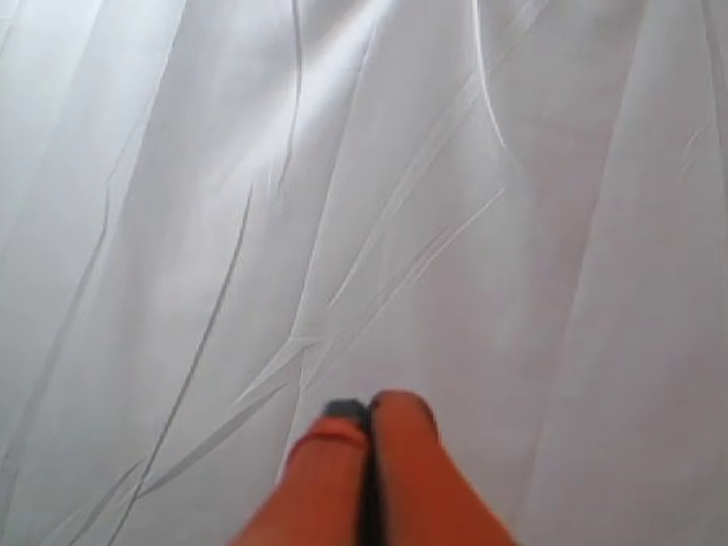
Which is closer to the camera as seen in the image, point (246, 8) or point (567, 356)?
point (567, 356)

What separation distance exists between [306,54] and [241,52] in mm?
80

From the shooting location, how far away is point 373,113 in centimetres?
90.0

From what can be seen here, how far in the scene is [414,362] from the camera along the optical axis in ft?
2.734

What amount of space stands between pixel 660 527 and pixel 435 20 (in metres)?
0.583

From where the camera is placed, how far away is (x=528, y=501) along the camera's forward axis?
30.94 inches

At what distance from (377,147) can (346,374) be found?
0.252m

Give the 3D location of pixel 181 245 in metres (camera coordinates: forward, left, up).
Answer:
(0.906, 0.205, 0.031)

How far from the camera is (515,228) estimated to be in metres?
0.846

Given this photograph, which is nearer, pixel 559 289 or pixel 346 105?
pixel 559 289

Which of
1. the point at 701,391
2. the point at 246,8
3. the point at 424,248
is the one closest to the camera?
the point at 701,391

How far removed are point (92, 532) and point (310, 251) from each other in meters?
0.369

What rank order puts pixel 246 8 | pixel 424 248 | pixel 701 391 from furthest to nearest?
pixel 246 8 > pixel 424 248 > pixel 701 391

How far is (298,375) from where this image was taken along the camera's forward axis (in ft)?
2.793

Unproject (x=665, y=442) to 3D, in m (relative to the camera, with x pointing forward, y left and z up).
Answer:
(0.778, -0.289, -0.162)

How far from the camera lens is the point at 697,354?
791mm

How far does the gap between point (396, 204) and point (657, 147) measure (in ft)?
0.924

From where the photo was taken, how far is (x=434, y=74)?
2.949 ft

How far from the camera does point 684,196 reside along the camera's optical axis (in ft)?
2.717

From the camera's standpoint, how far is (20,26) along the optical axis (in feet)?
3.305

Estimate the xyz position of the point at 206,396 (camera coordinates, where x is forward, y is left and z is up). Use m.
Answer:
(0.865, 0.168, -0.132)

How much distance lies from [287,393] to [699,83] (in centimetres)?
54.9
